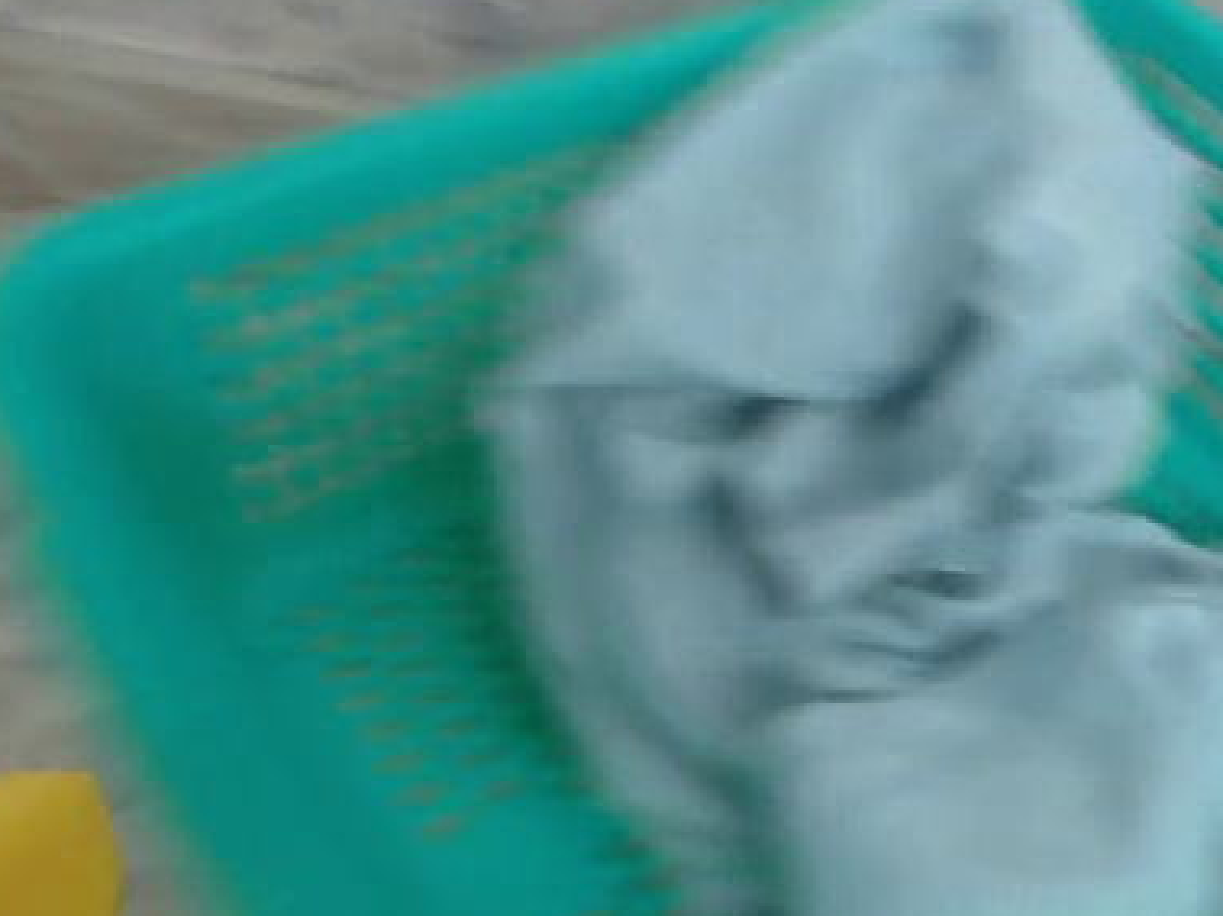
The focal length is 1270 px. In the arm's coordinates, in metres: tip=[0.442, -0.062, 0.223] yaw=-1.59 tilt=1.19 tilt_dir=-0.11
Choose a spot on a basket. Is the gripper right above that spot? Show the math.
Basket: pixel (224, 366)
Spot straight below the gripper: below the image
Gap right in the image ≈ -0.078 m
Gap up in the image ≈ 0.145 m
Image right, in the arm's axes = (cos(yaw), sin(yaw)) = (cos(-1.59), sin(-1.59)) = (-0.019, -1.000)
Image up, in the arm's axes = (-sin(yaw), cos(yaw)) = (1.000, -0.019)
Move = gap right × image right + gap up × image up = -0.078 × (-0.019, -1.000) + 0.145 × (1.000, -0.019) = (0.146, 0.075) m
Goal = tip + move = (0.442, -0.062) + (0.146, 0.075) = (0.588, 0.013) m
Distance to move = √(0.146² + 0.075²) = 0.164 m
Lined up (within 0.02 m)? 0.164 ≥ 0.02, so no
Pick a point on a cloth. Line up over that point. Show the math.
Cloth: pixel (985, 756)
Spot straight below the gripper: below the image
Gap right in the image ≈ 0.084 m
Gap up in the image ≈ 0.073 m
Image right, in the arm's axes = (cos(yaw), sin(yaw)) = (cos(-1.59), sin(-1.59)) = (-0.019, -1.000)
Image up, in the arm's axes = (-sin(yaw), cos(yaw)) = (1.000, -0.019)
Move = gap right × image right + gap up × image up = 0.084 × (-0.019, -1.000) + 0.073 × (1.000, -0.019) = (0.071, -0.085) m
Goal = tip + move = (0.442, -0.062) + (0.071, -0.085) = (0.513, -0.147) m
Distance to move = √(0.071² + (-0.085)²) = 0.111 m
Lined up to begin with (within 0.02 m)? 0.111 ≥ 0.02, so no
